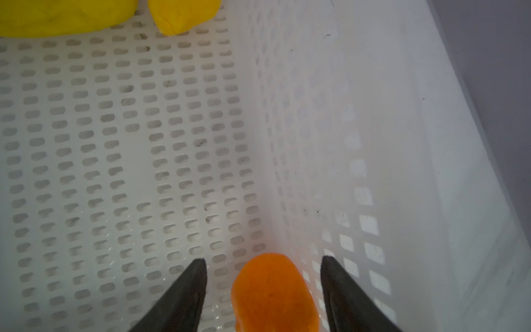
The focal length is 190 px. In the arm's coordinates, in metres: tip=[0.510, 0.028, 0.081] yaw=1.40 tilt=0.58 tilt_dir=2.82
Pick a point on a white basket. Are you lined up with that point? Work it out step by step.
White basket: at (262, 145)
Spot straight below the gripper: (253, 235)
Offset right in the image: about 0.008 m
Offset up in the image: about 0.068 m
Image right, in the arm's axes = (cos(yaw), sin(yaw)) = (cos(1.40), sin(1.40)) = (0.170, 0.985)
Image up, in the arm's axes = (-sin(yaw), cos(yaw)) = (-0.985, 0.170)
Move = offset right * image right + offset up * image up = 0.008 * (0.170, 0.985) + 0.068 * (-0.985, 0.170) = (-0.066, 0.019) m
Goal = tip + move = (0.510, 0.028) + (-0.066, 0.019) = (0.444, 0.047) m
Length of the move = sqrt((-0.066)^2 + 0.019^2) = 0.069 m
Lined up (within 0.02 m)? 0.069 >= 0.02, so no
